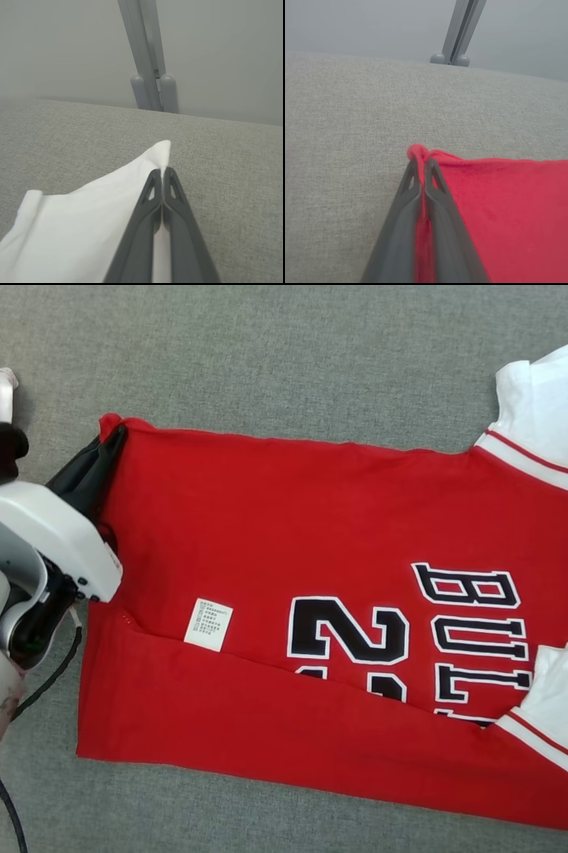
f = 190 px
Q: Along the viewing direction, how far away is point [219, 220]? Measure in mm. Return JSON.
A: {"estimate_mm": 116}
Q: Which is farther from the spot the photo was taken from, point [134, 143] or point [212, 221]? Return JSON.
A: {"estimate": "point [134, 143]"}
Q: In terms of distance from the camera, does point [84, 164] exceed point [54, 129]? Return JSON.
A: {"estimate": false}
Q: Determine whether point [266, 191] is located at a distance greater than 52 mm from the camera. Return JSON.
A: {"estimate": true}
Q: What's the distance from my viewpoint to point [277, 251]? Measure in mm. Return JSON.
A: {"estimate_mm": 96}
